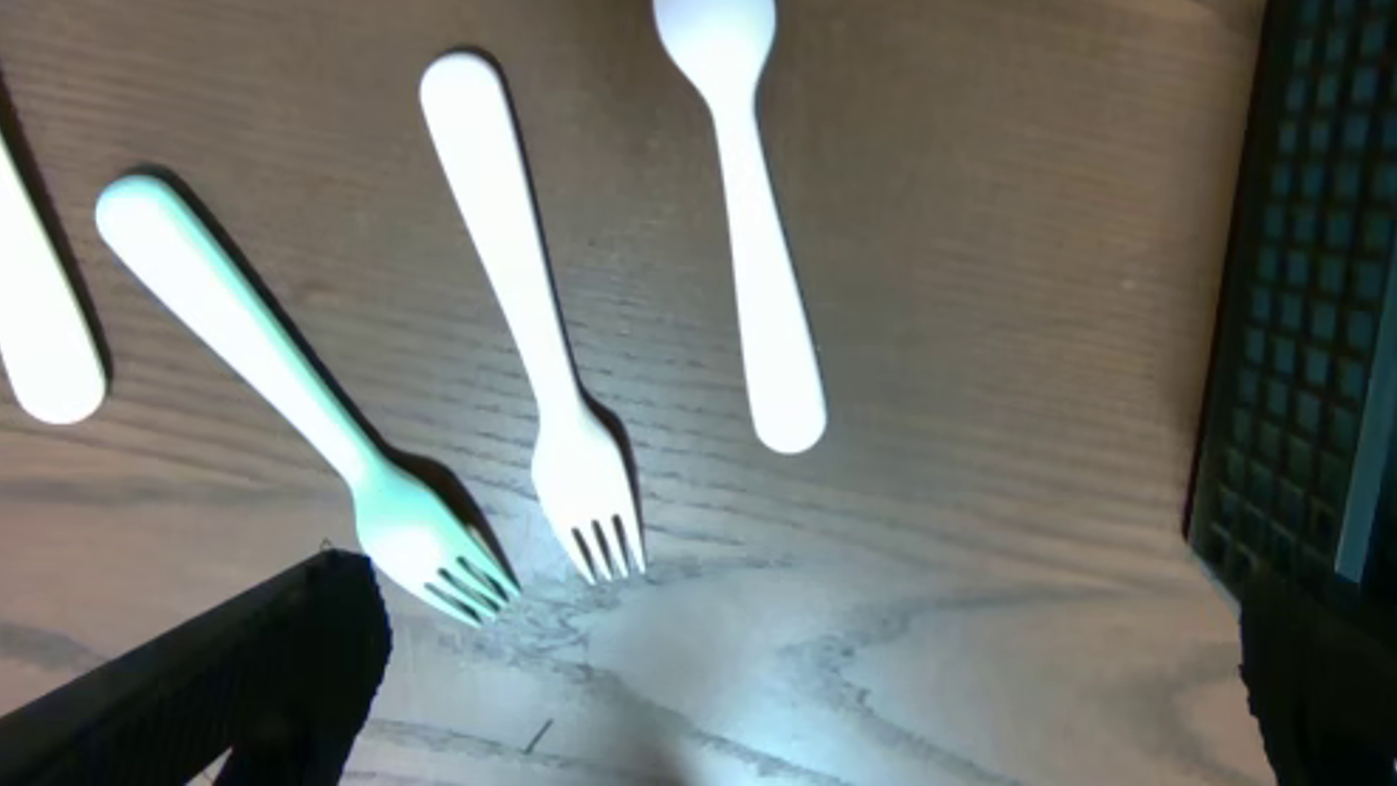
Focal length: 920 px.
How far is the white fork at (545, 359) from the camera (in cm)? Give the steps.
Actual size ≈ 16.1 cm
Edges: (455, 52), (610, 578)
Size in the image = √((610 - 455)² + (578 - 52)²) = 548 px
Distance from the camera = focal length × actual size / size in the image = 920 × 16.1 / 548 = 27.0 cm
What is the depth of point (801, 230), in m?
0.275
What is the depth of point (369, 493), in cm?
26.4
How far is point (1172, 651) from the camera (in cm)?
30.6
